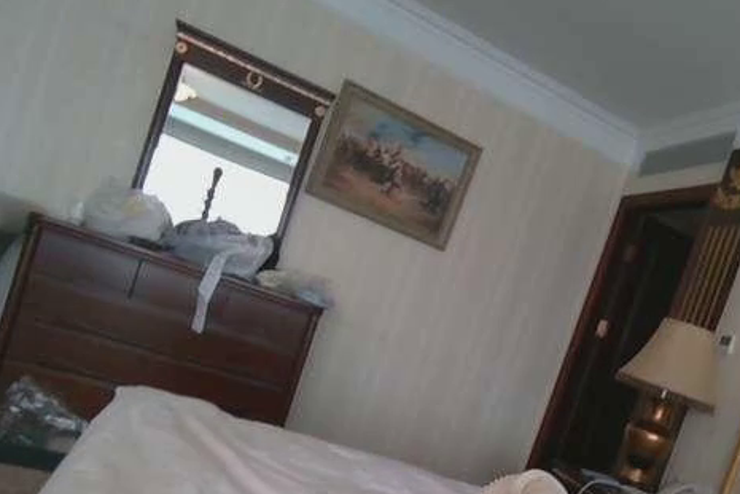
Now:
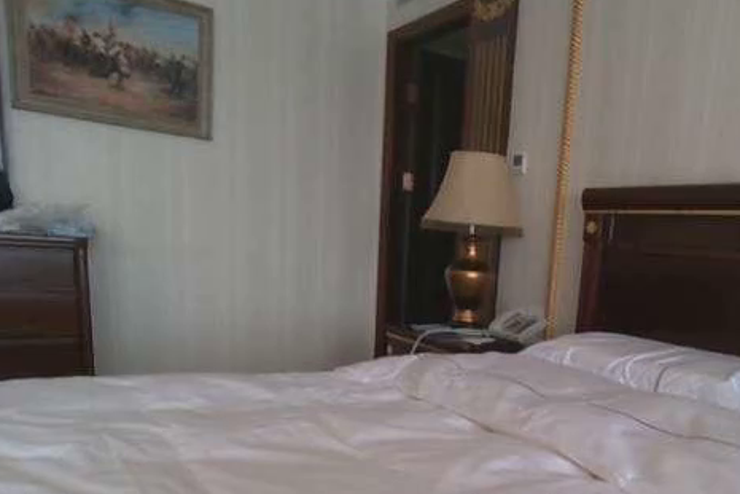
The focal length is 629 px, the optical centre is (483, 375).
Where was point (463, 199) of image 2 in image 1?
[665, 364]
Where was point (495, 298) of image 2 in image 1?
[665, 466]
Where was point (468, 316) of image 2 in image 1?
[637, 475]
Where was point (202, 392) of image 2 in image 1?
[411, 486]
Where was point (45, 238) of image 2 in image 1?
[292, 299]
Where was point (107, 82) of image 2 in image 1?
[380, 187]
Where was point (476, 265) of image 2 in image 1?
[657, 428]
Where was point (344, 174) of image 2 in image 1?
[546, 307]
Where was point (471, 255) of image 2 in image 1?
[656, 418]
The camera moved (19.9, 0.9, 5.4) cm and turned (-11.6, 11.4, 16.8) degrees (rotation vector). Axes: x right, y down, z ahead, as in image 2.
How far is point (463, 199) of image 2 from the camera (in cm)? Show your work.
Same point in image 1: (665, 364)
Lens distortion: small
Corrected for the turn = (665, 364) rotated by (11.6, -11.4, -16.8) degrees = (511, 204)
Parallax in x = 511 - 463 = 48 px
Pixels from centre = 511 - 483 = 28 px
Depth = (focal length · move right - pixels from centre · move ahead) / parallax = (629 · 19.9 - 28 · 5.4) / 48 = (12517.1 - 151.2) / 48 = 12365.9 / 48 = 257.6 cm
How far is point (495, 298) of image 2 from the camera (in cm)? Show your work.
Same point in image 1: (665, 466)
Lens distortion: small
Corrected for the turn = (665, 466) rotated by (11.6, -11.4, -16.8) degrees = (536, 302)
Parallax in x = 536 - 495 = 41 px
Pixels from centre = 536 - 483 = 53 px
Depth = (focal length · move right - pixels from centre · move ahead) / parallax = (629 · 19.9 - 53 · 5.4) / 41 = (12517.1 - 286.2) / 41 = 12230.9 / 41 = 298.3 cm
